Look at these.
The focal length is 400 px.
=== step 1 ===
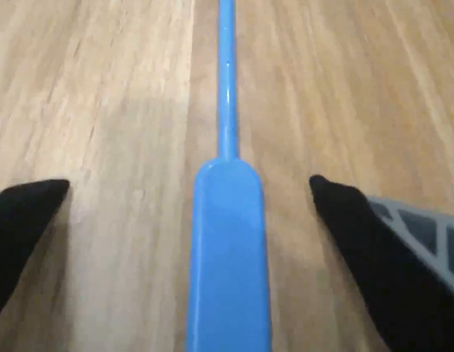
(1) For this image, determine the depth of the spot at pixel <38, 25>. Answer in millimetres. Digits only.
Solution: 152
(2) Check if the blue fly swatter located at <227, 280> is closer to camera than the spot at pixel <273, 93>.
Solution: yes
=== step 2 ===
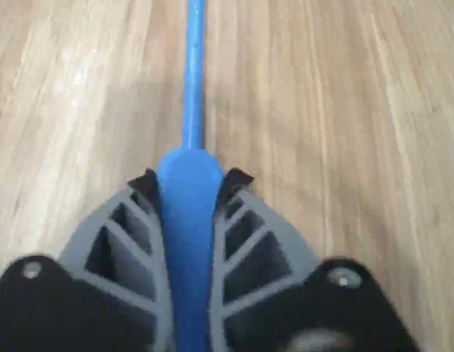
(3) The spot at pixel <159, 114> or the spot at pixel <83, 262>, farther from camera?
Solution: spot at pixel <159, 114>
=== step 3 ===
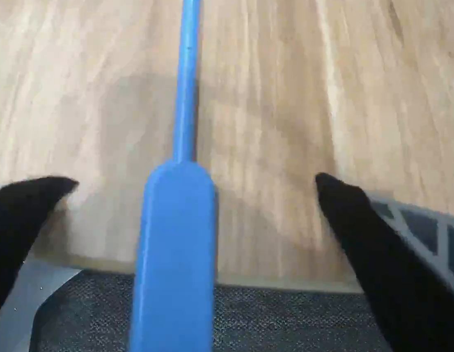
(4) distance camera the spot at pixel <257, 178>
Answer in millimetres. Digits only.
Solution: 130
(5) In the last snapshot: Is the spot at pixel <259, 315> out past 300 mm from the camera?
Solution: yes
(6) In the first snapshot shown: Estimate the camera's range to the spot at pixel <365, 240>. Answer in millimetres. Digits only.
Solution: 94
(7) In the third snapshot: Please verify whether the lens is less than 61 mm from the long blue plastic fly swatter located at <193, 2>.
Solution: no
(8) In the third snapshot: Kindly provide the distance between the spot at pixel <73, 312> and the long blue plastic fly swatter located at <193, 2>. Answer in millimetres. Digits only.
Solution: 773
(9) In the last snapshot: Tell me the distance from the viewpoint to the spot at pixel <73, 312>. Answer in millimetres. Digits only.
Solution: 782
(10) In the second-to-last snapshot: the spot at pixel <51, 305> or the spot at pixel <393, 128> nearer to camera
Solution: spot at pixel <51, 305>
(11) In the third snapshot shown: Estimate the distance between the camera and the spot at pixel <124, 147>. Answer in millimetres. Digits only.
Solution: 127
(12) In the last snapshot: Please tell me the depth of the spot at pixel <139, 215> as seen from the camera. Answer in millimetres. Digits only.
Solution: 122
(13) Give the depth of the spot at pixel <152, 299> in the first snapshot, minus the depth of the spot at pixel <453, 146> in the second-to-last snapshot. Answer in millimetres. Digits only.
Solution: -32
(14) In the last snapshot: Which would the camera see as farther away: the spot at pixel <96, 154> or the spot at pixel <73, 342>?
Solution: spot at pixel <73, 342>
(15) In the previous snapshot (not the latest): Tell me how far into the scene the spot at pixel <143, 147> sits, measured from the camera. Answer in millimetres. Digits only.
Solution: 131
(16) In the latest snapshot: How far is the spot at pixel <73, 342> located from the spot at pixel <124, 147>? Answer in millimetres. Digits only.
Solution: 764
